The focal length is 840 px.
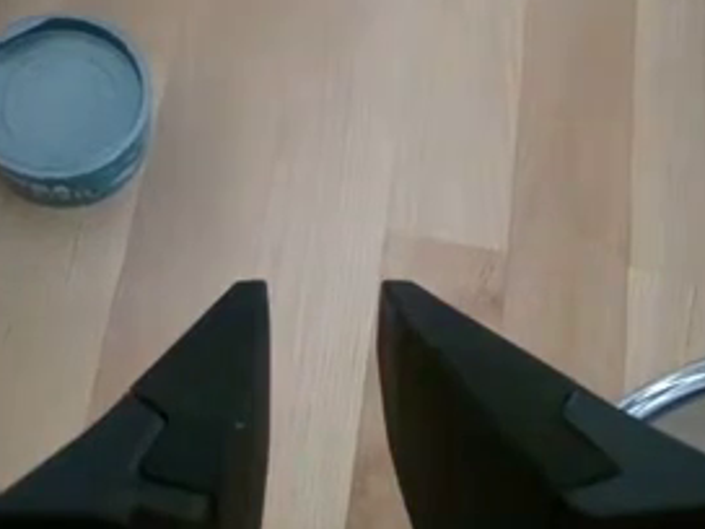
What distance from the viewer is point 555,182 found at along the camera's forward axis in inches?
13.28

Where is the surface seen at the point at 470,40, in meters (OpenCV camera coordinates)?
(0.048, -0.093, 0.346)

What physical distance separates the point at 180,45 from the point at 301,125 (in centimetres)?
5.9

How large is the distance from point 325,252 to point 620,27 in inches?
6.43

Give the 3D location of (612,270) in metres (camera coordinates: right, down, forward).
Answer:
(0.097, 0.001, 0.332)

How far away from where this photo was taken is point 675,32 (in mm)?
365

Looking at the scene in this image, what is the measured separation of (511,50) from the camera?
1.145 feet

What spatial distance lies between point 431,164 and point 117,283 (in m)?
0.128

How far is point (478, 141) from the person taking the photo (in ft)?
1.101

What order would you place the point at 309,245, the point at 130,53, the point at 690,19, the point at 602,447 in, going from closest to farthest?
the point at 602,447 → the point at 130,53 → the point at 309,245 → the point at 690,19

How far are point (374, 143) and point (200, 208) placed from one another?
0.238ft

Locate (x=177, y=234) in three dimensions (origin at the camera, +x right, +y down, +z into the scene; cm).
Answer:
(-6.5, -1.1, 30.4)

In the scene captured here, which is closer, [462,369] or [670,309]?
[462,369]

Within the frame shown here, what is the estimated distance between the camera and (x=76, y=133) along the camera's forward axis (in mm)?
281

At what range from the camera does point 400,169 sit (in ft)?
1.071

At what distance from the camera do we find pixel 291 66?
32.9 centimetres

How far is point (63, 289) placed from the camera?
291 mm

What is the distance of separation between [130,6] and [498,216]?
168 millimetres

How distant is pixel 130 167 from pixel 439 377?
0.232 m

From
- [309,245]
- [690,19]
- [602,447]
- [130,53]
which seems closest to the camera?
[602,447]

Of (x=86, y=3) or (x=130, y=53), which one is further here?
(x=86, y=3)

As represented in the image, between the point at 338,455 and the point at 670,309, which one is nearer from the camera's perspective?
the point at 338,455

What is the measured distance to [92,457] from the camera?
62 mm
